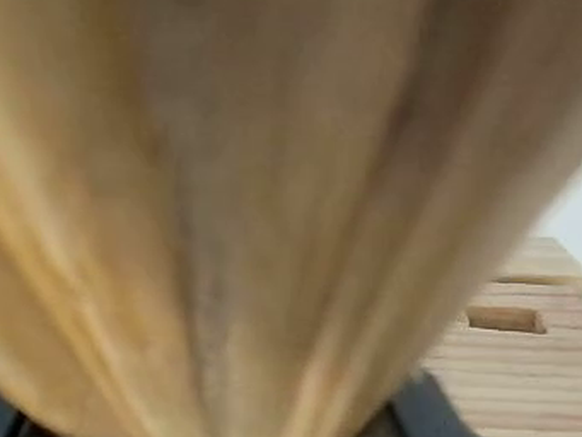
Given the surface at (523, 301) and the surface at (139, 72), the farther one from the lens is the surface at (523, 301).
In the real scene, the surface at (214, 122) and the surface at (528, 400) are separated by fifteen centimetres, point to point.
Relative to the camera, the surface at (528, 400) sits at a depth of sixteen centimetres.
Measured from the camera, the surface at (214, 122) is five centimetres away.
Going straight from the surface at (250, 140) to the surface at (139, 72) covers one centimetre.
The vector from the surface at (86, 420) to the surface at (529, 302) has a length of seventeen centimetres.
